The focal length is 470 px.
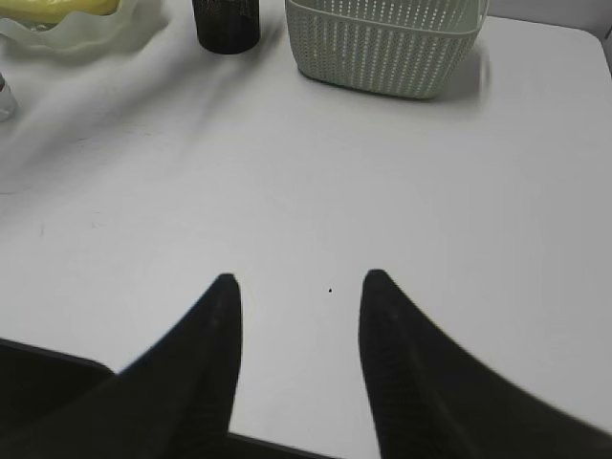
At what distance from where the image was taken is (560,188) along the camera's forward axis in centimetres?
43.7

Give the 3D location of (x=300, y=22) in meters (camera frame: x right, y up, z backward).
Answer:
(-0.007, 0.188, -0.467)

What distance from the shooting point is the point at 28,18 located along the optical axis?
537mm

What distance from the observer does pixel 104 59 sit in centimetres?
53.5

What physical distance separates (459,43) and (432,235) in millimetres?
186

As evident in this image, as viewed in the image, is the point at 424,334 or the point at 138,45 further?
the point at 138,45

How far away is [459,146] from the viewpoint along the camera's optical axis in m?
0.47

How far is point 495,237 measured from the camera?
401 millimetres

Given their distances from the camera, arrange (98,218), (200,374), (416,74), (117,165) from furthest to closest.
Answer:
(416,74), (117,165), (98,218), (200,374)

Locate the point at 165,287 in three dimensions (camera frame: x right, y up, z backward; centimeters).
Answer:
(-11.0, -5.8, -36.3)

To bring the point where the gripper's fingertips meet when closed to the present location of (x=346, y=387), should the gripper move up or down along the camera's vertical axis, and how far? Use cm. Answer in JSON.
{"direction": "down", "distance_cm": 9.5}

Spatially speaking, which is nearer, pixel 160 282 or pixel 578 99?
pixel 160 282

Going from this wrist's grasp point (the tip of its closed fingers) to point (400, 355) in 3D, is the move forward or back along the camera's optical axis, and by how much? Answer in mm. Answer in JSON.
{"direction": "back", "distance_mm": 36}

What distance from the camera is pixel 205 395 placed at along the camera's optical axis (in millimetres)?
78

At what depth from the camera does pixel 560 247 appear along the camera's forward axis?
397 mm

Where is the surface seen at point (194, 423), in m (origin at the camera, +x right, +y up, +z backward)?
(-0.017, -0.031, -0.070)

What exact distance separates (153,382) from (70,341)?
0.31 metres

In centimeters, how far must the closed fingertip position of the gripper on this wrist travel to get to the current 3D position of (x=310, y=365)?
22.4

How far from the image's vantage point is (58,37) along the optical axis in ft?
1.69

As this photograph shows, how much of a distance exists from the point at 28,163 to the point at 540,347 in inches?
18.09

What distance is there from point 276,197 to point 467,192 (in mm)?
174

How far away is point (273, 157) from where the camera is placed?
452 millimetres

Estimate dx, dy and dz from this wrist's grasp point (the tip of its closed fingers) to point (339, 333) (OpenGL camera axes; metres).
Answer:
(0.025, -0.064, -0.224)

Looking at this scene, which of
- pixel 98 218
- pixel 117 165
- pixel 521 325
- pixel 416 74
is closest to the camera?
pixel 521 325

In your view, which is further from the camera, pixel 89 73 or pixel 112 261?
pixel 89 73

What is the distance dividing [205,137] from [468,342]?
30.2 cm

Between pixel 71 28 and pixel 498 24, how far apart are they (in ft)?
1.67
